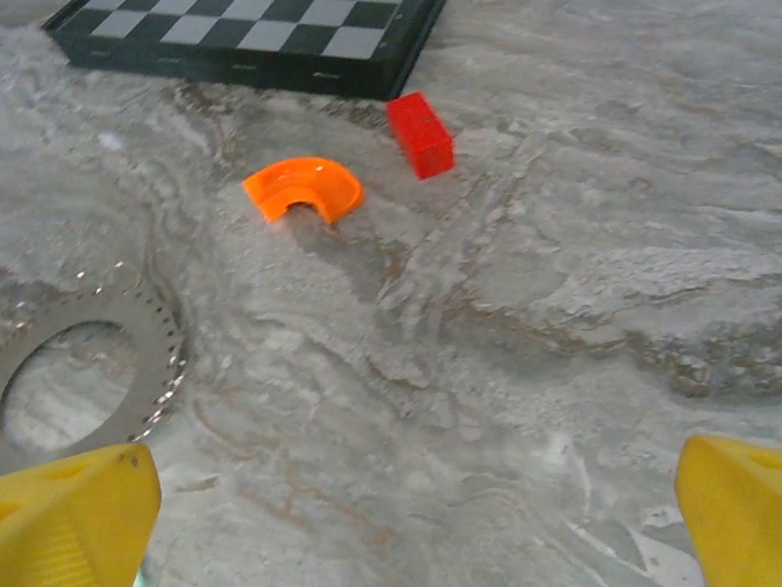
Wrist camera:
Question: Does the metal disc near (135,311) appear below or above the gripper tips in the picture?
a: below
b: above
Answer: b: above

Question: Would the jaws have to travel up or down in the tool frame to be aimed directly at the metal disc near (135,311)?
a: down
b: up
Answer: a: down

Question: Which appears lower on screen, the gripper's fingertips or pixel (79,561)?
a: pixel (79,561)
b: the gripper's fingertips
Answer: a: pixel (79,561)

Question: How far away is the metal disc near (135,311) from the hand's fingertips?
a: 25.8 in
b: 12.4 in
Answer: b: 12.4 in

